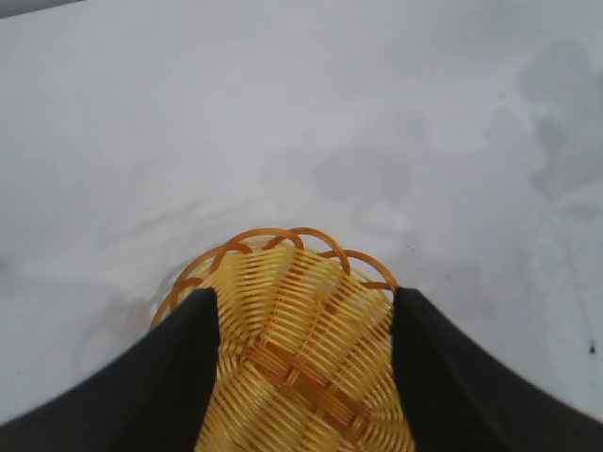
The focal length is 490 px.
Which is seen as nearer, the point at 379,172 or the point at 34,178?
the point at 34,178

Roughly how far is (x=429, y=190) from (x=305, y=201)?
0.279 ft

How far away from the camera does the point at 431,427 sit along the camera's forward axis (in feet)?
0.311

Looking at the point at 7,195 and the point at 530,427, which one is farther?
the point at 7,195

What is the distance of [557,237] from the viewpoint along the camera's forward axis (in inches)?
13.34

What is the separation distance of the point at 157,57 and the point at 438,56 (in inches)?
7.69

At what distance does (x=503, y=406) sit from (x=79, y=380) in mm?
219

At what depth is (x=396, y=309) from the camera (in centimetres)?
11.8

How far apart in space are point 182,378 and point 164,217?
187mm

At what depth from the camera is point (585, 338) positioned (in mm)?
317

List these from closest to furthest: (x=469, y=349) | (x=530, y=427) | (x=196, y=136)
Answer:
(x=530, y=427)
(x=469, y=349)
(x=196, y=136)

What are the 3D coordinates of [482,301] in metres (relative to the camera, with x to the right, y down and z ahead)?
(0.111, 0.056, 0.309)

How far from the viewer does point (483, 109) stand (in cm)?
35.1

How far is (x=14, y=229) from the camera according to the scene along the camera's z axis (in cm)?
24.3

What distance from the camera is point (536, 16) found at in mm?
402

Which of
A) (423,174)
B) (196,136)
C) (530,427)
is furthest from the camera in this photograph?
(423,174)

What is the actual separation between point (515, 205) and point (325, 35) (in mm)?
174

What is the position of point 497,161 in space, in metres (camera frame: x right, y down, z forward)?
(0.133, -0.036, 0.342)

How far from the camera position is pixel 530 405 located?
0.239ft

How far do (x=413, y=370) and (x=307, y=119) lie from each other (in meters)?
0.222

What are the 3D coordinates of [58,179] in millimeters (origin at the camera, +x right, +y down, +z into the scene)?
(-127, -17, 250)

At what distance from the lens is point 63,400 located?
0.074m

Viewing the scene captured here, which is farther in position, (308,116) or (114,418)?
(308,116)
